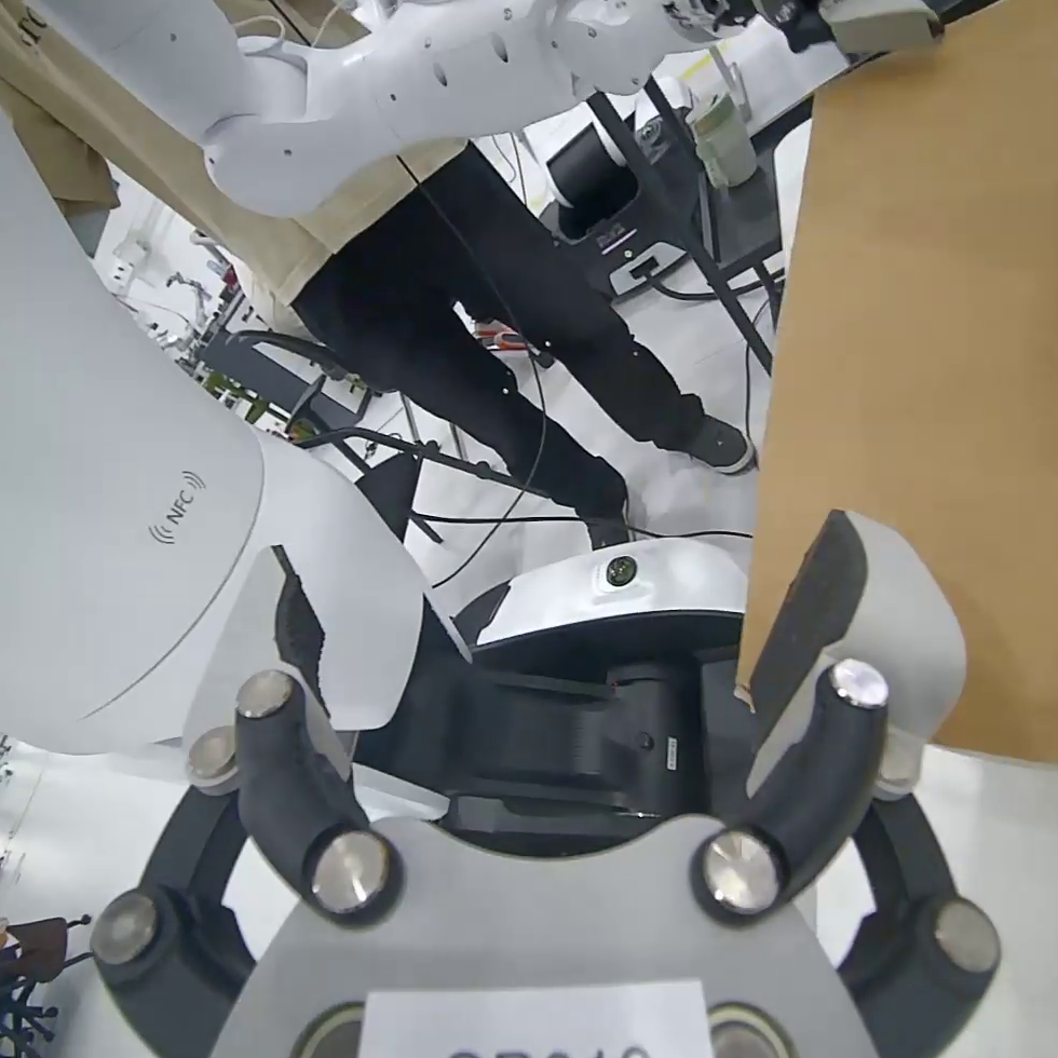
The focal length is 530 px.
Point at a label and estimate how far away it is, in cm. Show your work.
Position in the image: (612, 1021)
Opposite edges: (365, 1021), (707, 1021)
Apparent size = 707 - 365 = 342 px
True size: about 3.5 cm
Depth = focal length * true size / apparent size = 530 * 3.5 / 342 = 5.4 cm
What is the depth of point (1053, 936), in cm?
18.7
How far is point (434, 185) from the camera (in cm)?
68.6
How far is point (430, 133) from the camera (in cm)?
42.1
